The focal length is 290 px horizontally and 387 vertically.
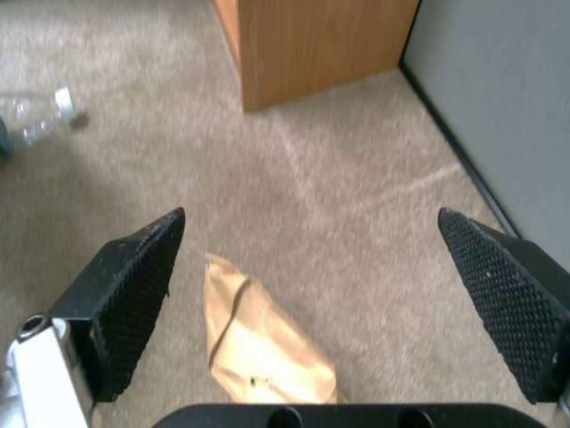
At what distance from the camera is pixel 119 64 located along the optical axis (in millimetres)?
550

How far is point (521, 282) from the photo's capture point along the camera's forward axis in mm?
78

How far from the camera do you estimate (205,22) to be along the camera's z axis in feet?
2.01

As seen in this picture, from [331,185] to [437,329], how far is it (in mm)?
211

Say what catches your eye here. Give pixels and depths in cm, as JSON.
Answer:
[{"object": "bottle", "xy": [35, 113], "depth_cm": 49.5}]

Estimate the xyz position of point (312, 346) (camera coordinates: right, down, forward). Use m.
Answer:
(0.029, 0.105, 0.304)

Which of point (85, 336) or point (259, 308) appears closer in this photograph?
point (85, 336)

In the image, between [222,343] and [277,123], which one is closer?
[222,343]

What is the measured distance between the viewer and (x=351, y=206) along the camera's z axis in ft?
1.46

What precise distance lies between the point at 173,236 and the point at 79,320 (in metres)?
0.04

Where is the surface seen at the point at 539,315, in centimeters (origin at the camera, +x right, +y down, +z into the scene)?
(6.5, 2.0, 7.3)

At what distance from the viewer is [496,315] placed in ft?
0.29

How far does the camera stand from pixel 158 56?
1.857 ft

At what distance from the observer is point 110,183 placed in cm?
43.9

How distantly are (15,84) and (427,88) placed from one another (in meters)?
0.76

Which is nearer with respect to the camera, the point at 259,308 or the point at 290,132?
the point at 259,308

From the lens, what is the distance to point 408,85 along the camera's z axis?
56.7 cm

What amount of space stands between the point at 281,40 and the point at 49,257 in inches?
15.93
